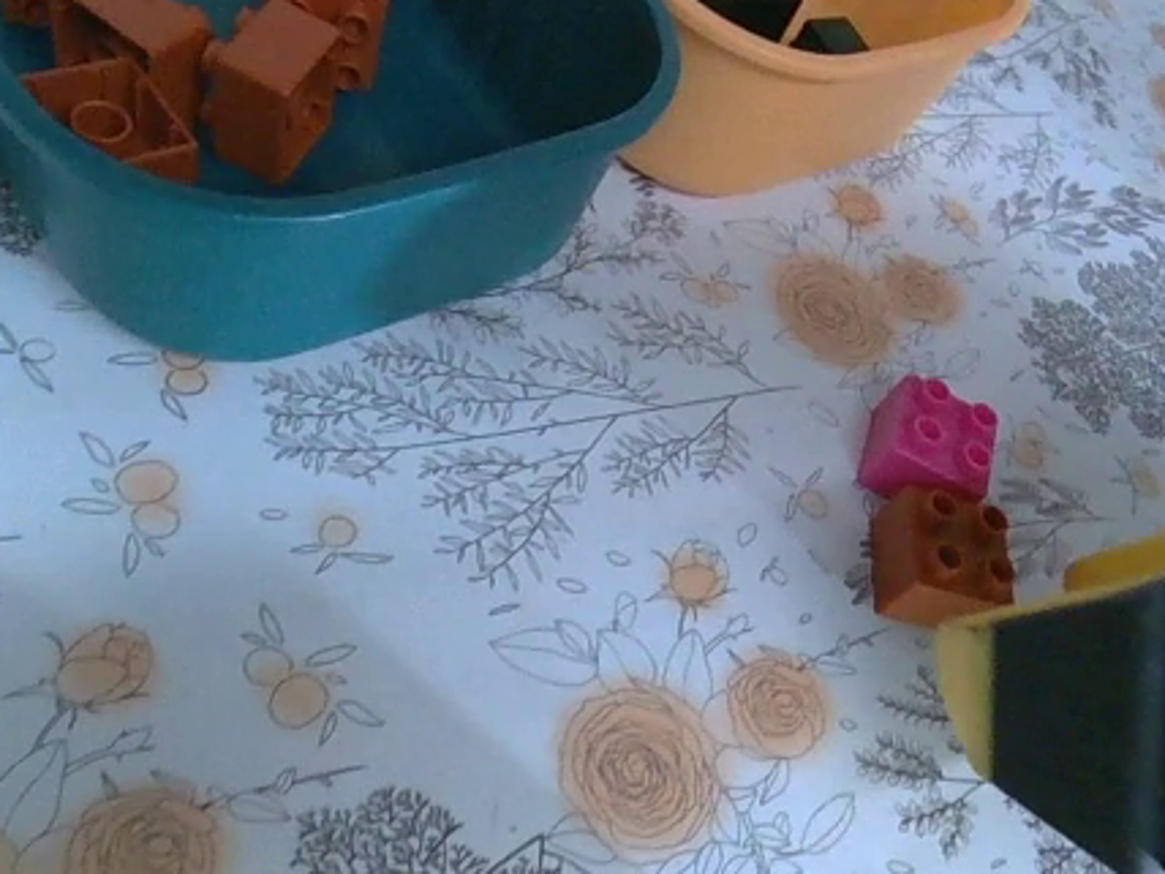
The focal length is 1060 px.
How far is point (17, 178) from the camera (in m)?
0.225
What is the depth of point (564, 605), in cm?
25.8
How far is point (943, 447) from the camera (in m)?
0.301
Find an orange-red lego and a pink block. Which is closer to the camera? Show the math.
Orange-red lego: pixel (273, 77), depth ≈ 25.8 cm
Pink block: pixel (932, 439), depth ≈ 29.9 cm
Comparison: 25.8 < 29.9
Answer: orange-red lego
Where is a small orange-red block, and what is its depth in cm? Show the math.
Location: (937, 543)
Endpoints: (872, 556), (1008, 556)
Span in pixels = 1008 − 872 = 136 px
Real span ≈ 3.6 cm
Depth = focal length × real span ÷ span in pixels = 1060 × 3.6 ÷ 136 = 28.1 cm
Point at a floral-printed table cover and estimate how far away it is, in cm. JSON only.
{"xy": [436, 649], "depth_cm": 24.2}
